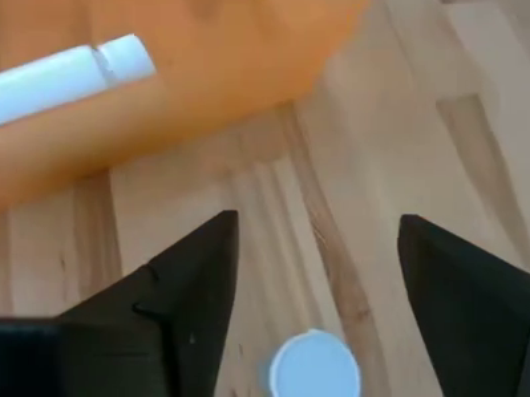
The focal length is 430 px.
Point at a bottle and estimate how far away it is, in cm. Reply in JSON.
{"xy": [68, 76], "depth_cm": 17.6}
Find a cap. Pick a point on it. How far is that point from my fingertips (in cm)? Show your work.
Where the fingertips would meet: pixel (326, 237), depth ≈ 11.0 cm
Cap: pixel (314, 364), depth ≈ 13.0 cm
Ahead = object depth - fingertip depth = 13.0 - 11.0 = 2.0 cm
Right of the fingertips ≈ -0.2 cm
Down from the fingertips ≈ 4.2 cm
Distance = √(ahead² + right² + down²) = √(2.0² + (-0.2)² + 4.2²) = 4.7 cm
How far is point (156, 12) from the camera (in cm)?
25.0
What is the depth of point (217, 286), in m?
0.084
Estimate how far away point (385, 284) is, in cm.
20.5
